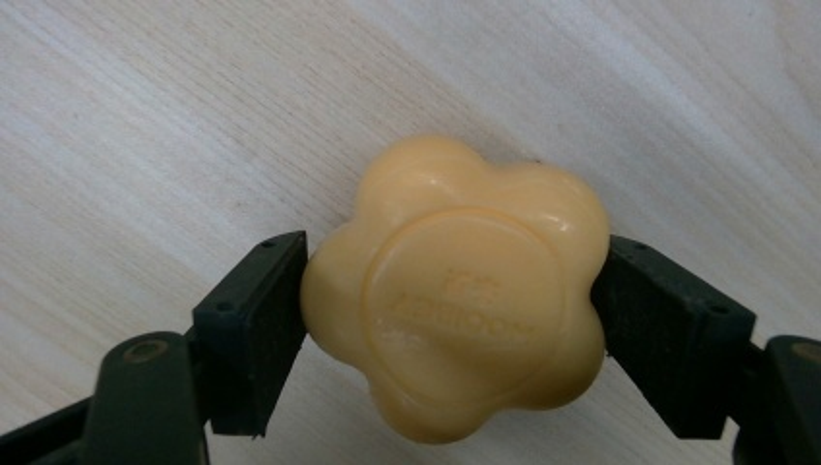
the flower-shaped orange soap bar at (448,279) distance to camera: 0.068 m.
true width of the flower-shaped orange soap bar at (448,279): 0.051 m.
